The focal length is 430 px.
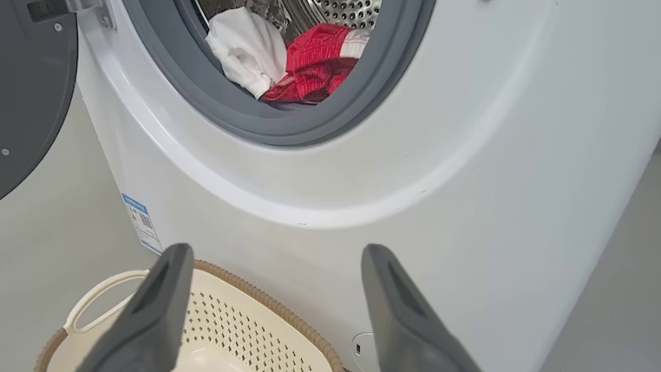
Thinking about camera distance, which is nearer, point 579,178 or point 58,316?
point 579,178

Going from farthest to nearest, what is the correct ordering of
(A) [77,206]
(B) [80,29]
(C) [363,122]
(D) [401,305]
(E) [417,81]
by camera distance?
(A) [77,206] → (B) [80,29] → (C) [363,122] → (E) [417,81] → (D) [401,305]

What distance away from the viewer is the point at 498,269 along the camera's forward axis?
31.8 cm

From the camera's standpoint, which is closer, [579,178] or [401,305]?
[401,305]

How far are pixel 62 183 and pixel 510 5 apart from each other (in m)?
1.002

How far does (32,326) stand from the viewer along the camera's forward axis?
59.2cm

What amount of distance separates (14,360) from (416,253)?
23.53 inches

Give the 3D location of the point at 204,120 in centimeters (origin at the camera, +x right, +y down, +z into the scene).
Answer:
(-14.0, -7.2, 45.9)

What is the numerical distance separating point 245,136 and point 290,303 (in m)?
0.211

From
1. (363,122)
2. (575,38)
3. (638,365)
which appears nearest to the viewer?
(575,38)

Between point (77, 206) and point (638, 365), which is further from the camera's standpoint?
point (77, 206)

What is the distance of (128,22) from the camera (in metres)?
0.452

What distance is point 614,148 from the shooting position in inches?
9.60

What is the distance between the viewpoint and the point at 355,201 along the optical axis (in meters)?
0.385

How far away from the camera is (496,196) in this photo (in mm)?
292

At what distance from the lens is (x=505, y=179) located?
0.283m

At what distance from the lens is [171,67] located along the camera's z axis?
1.481 feet

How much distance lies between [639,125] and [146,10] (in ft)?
1.391

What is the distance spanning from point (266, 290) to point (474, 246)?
287 mm

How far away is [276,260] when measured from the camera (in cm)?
47.7

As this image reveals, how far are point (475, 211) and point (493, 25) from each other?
0.116 meters

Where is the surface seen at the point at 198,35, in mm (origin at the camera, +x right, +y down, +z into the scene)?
(-154, -174, 489)

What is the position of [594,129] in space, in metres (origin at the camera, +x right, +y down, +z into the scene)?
(0.135, -0.028, 0.245)
